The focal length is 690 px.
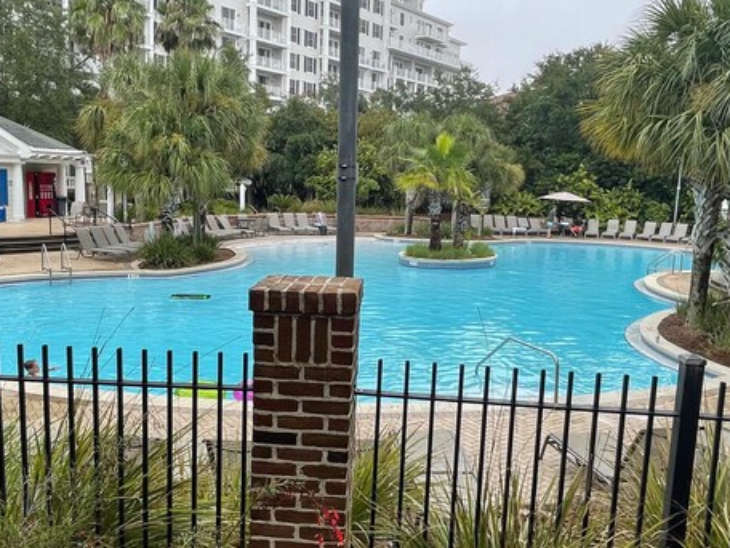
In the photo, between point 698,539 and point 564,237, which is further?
point 564,237

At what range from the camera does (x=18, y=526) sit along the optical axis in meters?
2.58

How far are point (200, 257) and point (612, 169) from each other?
24.7m

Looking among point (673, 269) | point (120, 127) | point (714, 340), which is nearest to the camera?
point (714, 340)

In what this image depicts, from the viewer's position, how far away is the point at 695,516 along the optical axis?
321cm

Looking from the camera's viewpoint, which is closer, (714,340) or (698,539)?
(698,539)

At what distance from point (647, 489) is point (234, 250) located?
20928 mm

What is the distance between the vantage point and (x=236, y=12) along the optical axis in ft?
181

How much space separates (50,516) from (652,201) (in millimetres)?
36334

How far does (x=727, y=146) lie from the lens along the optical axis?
379 inches

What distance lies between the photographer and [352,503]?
354 cm

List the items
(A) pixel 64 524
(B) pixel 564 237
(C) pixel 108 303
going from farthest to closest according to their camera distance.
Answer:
1. (B) pixel 564 237
2. (C) pixel 108 303
3. (A) pixel 64 524

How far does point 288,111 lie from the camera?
36554 mm

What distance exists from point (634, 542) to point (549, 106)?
37.5 meters

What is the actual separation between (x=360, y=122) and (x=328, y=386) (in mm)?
35824

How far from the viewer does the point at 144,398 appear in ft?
9.98

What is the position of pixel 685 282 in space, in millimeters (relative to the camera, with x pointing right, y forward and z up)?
(8763, 18852, -239)

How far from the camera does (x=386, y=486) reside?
3.83 m

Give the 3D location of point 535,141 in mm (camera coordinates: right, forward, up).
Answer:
(9518, 38530, 7375)

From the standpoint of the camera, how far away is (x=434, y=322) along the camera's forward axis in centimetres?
1502

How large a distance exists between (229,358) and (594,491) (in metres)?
8.44

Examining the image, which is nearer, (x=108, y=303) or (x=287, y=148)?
(x=108, y=303)

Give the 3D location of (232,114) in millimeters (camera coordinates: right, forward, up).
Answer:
(-3710, 19424, 4476)
